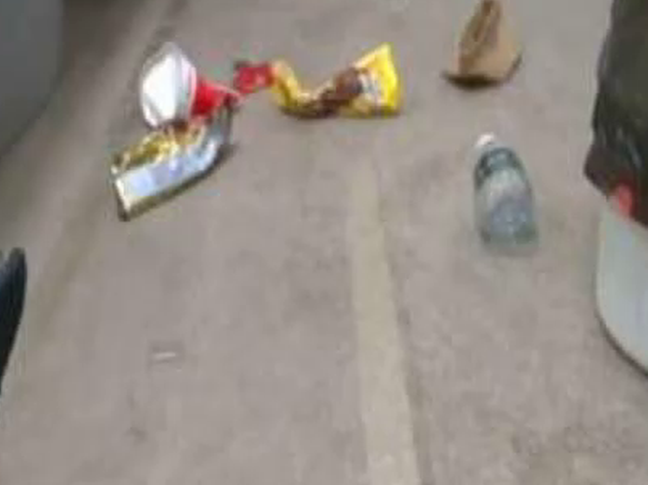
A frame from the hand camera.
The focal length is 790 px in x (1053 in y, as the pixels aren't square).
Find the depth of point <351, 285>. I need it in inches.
30.9 inches
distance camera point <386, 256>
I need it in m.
0.818 metres
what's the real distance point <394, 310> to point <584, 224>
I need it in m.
0.240 metres
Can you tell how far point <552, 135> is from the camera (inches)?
39.9 inches
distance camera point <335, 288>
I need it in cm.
78.0 centimetres
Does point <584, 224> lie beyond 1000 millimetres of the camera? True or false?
false
